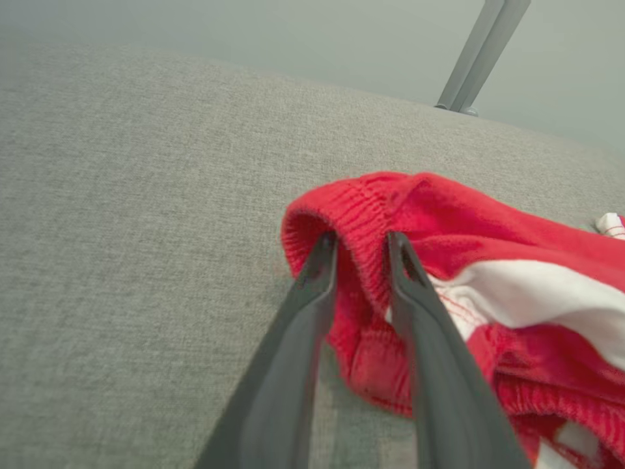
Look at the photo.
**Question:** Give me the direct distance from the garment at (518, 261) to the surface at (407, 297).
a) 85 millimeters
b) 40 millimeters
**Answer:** b

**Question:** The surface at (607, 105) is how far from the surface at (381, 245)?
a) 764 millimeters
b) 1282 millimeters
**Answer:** a

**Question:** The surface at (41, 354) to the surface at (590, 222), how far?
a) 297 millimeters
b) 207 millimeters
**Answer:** a

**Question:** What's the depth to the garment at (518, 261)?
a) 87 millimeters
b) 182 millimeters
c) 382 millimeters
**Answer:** a

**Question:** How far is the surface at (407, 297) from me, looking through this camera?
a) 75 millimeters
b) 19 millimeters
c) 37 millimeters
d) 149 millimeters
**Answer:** a

